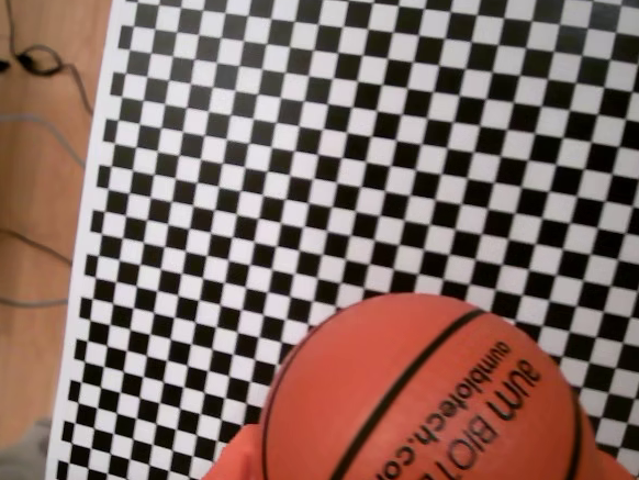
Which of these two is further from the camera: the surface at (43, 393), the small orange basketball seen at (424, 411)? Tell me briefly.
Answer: the surface at (43, 393)
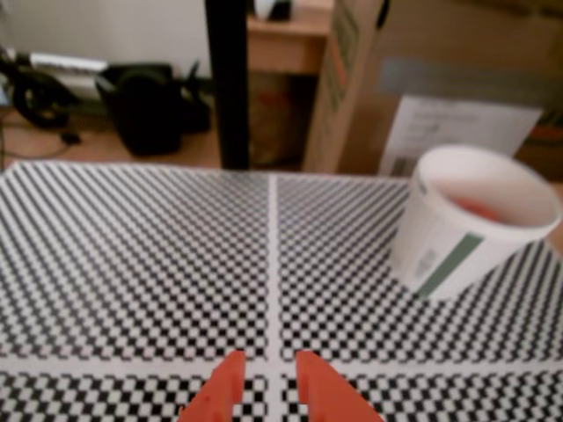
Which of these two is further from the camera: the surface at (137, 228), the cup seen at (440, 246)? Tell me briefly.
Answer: the surface at (137, 228)
